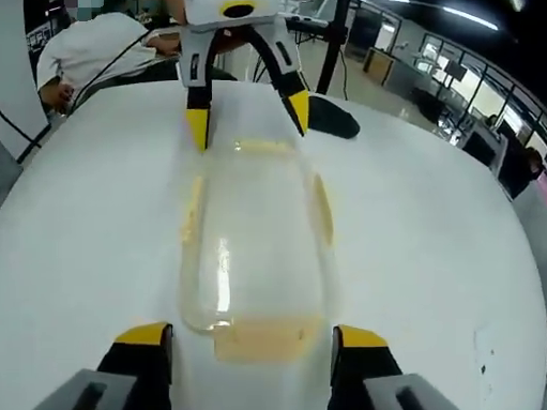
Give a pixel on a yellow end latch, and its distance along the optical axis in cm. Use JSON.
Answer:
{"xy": [262, 337], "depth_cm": 12.5}

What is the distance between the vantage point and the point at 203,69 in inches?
6.99

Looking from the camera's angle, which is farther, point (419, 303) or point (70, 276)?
point (419, 303)

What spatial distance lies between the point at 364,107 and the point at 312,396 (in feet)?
1.61

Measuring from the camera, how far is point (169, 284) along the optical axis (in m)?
0.14

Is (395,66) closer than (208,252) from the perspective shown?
No

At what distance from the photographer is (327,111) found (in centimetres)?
29.6

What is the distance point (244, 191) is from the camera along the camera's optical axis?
0.20 meters

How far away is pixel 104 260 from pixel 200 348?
9.8 cm

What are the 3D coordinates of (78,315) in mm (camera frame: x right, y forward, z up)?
(-135, 100, -77)

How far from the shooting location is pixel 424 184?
284 mm

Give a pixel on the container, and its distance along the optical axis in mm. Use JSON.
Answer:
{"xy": [252, 248], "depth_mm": 166}

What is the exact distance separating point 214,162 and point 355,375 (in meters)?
0.21

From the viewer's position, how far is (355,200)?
224mm

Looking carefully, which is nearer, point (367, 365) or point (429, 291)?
point (367, 365)

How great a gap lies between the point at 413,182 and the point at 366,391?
0.975 ft

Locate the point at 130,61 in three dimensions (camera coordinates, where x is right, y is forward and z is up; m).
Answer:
(-0.506, 0.582, 0.548)

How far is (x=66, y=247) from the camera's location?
5.01 inches

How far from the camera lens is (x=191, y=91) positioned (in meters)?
0.19
